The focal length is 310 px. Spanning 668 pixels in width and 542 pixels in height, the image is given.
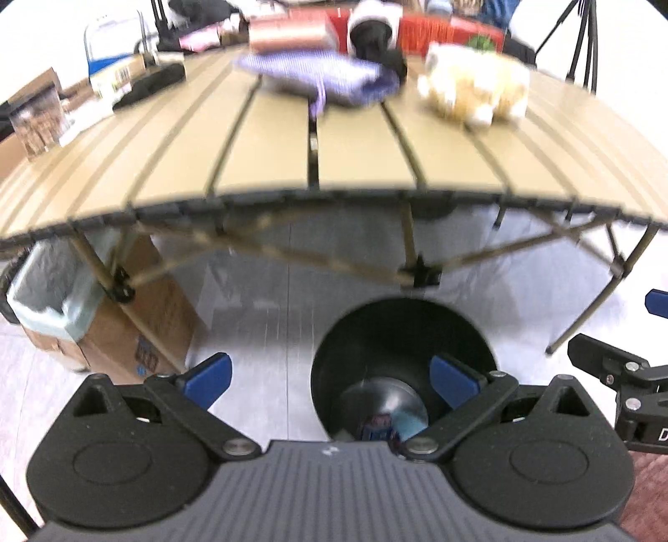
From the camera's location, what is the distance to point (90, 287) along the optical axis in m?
0.32

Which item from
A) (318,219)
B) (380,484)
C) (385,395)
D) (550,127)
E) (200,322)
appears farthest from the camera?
(318,219)

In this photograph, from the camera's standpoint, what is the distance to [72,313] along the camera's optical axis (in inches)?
11.55

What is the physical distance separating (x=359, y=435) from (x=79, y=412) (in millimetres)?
508

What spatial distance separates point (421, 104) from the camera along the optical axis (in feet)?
0.79

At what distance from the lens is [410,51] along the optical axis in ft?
1.18

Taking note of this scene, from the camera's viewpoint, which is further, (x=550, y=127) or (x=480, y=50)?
(x=480, y=50)

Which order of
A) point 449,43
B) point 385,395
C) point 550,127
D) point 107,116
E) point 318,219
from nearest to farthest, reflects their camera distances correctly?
point 550,127
point 107,116
point 449,43
point 385,395
point 318,219

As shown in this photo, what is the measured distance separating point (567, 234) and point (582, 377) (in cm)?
51.5

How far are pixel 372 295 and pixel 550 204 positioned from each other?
1.839 feet

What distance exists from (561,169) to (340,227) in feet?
2.26

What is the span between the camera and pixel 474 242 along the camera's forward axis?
818mm

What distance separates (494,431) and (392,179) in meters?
0.14

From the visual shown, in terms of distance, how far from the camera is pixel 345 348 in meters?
0.43

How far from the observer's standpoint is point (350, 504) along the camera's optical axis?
1.70 inches

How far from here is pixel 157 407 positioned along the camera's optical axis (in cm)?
7.5

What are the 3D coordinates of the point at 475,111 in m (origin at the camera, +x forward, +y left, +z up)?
(0.196, -0.110, 0.129)

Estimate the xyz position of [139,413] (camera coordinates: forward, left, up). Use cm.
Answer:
(7.8, 6.1, -4.2)

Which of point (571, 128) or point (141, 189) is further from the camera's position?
point (571, 128)

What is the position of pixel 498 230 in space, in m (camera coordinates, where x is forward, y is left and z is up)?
(0.849, -0.507, 0.149)

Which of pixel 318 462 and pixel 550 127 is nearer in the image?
pixel 318 462

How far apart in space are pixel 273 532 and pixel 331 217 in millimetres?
871

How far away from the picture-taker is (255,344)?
25.37 inches
